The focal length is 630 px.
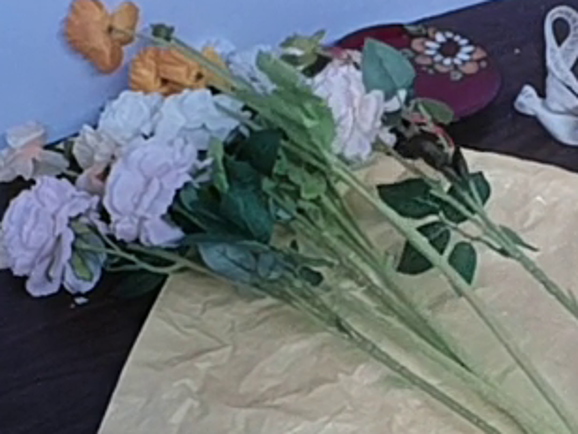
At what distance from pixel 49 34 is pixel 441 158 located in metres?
0.315

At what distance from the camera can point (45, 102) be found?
19.59 inches

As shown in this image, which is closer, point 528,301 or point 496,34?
point 528,301

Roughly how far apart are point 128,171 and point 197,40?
0.694 ft

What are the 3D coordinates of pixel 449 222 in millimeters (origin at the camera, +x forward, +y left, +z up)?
(385, -100, -4)

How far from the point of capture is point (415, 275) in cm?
40.1

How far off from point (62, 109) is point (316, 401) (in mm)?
330

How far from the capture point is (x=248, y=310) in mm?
385

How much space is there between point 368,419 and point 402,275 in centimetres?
10.4

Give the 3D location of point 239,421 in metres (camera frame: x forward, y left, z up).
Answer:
(0.334, 0.027, -0.112)

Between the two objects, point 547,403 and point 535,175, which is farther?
point 535,175

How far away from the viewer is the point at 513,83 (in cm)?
55.7

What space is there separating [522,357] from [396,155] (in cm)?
15.6

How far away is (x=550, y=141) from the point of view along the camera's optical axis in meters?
0.497

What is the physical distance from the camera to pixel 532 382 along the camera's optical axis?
0.344m

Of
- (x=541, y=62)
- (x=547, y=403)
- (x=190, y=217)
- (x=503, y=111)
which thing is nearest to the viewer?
(x=547, y=403)

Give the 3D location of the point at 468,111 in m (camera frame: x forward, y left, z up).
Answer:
(0.503, -0.148, 0.086)

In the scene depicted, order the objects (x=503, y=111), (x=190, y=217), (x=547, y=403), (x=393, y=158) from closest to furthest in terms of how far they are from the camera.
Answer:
1. (x=547, y=403)
2. (x=190, y=217)
3. (x=393, y=158)
4. (x=503, y=111)

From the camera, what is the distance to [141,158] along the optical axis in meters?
0.372

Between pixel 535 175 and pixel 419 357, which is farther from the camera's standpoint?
pixel 535 175

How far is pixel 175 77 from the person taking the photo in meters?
0.468

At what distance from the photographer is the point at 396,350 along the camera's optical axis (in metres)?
0.360

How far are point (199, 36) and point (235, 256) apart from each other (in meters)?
0.257
